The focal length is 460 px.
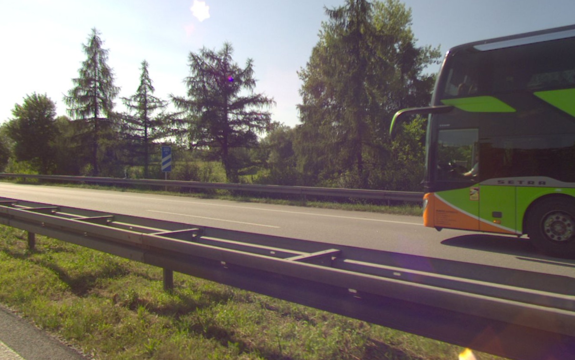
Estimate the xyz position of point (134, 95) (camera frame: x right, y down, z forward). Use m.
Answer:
(-11.30, -6.10, 33.39)

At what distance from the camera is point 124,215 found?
13601 mm

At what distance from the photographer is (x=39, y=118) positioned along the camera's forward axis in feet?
143

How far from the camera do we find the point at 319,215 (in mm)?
14571

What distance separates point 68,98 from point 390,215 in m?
33.6

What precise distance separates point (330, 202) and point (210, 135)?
27.4ft

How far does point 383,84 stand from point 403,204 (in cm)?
547

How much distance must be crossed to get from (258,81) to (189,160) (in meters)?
6.68

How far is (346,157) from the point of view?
66.5ft

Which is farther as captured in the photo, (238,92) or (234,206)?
(238,92)

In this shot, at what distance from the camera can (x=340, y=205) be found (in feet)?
58.5

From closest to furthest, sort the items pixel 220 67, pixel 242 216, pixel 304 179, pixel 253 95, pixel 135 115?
pixel 242 216
pixel 304 179
pixel 253 95
pixel 220 67
pixel 135 115

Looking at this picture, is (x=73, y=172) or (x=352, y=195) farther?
(x=73, y=172)

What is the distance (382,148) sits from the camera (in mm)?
23217

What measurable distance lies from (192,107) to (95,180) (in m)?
10.1

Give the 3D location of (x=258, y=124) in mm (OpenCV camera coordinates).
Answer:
(-1716, -3190, 26892)

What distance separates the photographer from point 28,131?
42156 mm

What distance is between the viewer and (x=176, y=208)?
16673 mm

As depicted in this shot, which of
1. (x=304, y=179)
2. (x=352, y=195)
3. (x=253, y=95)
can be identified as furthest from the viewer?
(x=253, y=95)

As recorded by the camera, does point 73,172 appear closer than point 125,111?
No

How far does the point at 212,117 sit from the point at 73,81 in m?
20.6

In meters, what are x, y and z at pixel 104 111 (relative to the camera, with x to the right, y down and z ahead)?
(-15.77, -5.69, 39.19)

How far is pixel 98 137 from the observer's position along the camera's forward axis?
1338 inches
